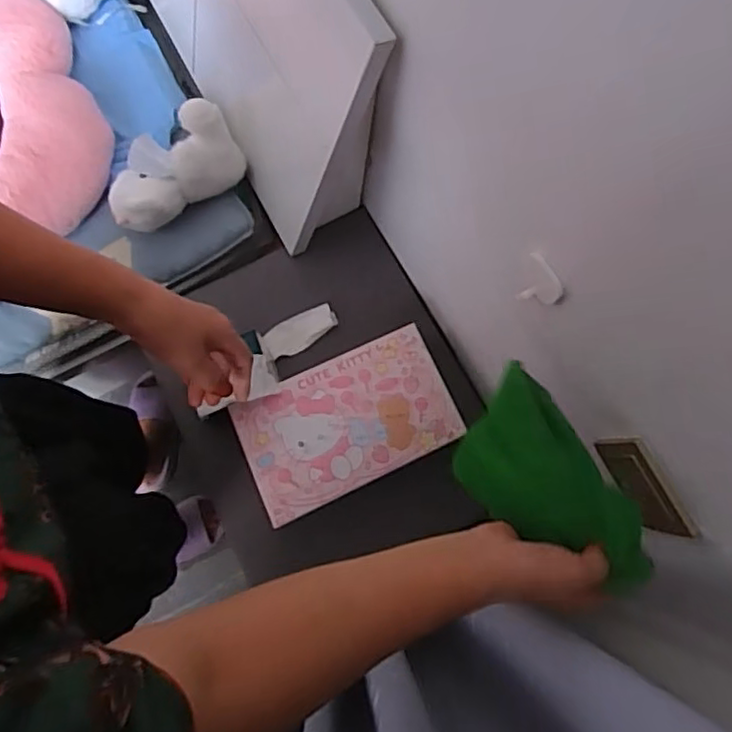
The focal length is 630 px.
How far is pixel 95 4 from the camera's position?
1.02 m

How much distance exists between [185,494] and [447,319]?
28.27 inches

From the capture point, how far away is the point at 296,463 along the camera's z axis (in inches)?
33.35

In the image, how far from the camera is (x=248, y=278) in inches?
37.74

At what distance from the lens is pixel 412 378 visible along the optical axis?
0.87m

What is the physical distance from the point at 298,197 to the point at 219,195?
0.724ft

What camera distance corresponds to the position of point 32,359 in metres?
0.97

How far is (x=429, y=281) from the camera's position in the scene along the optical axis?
0.93 metres

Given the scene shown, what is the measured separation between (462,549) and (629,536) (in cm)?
14.0

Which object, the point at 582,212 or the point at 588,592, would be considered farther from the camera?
the point at 582,212

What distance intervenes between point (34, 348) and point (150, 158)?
1.152 feet

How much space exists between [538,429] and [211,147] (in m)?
0.60

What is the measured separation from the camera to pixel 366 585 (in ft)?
1.53

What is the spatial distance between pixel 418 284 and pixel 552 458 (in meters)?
0.44

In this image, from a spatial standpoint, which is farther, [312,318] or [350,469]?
[312,318]

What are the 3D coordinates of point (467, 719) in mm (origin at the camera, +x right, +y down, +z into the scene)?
(98, 334, 688)

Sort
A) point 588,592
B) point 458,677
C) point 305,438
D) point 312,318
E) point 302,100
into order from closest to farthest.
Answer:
1. point 588,592
2. point 458,677
3. point 305,438
4. point 312,318
5. point 302,100

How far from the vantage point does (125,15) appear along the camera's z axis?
104.0 centimetres

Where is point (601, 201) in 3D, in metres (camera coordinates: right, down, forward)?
(0.342, -0.243, 0.892)

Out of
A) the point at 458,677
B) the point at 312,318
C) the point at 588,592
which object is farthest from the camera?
the point at 312,318

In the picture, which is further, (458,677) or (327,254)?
(327,254)

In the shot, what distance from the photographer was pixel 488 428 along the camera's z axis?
598mm

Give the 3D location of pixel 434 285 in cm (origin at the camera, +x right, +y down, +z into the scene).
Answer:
(10.1, -12.5, 93.0)
